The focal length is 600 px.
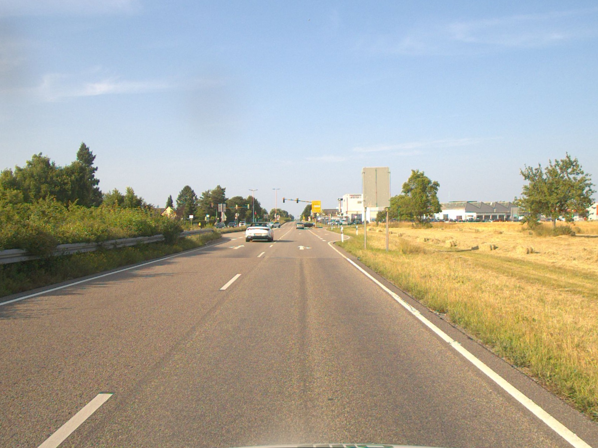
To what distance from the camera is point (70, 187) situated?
71.9m

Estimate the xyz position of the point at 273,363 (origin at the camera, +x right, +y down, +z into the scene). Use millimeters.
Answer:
(-279, 1445, 6568)

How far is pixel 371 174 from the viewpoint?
31837mm

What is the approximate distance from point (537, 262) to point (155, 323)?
62.2ft

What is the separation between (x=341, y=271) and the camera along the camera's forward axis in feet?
59.8

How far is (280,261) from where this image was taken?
22542 mm

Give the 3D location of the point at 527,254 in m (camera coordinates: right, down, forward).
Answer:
(11.40, 1.44, 29.89)

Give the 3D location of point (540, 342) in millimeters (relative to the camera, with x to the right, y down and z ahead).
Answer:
(2926, 1373, 7266)

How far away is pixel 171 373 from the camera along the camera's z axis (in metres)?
6.06

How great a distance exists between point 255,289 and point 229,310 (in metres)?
3.28

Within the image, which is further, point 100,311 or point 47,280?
point 47,280

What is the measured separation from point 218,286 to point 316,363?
7.69 m

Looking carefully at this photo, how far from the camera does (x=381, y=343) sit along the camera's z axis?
7.63m

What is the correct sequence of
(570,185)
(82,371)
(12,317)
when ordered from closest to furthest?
(82,371) → (12,317) → (570,185)

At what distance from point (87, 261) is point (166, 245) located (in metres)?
10.4

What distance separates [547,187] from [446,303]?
1631 inches

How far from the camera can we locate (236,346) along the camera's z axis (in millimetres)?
7493

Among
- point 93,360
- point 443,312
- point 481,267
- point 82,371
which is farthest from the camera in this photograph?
point 481,267

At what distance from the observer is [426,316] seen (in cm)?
971

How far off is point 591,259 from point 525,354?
19835 mm

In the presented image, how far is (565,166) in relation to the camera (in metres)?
49.3

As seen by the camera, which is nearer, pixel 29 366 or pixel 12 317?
pixel 29 366

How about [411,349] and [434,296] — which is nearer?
[411,349]
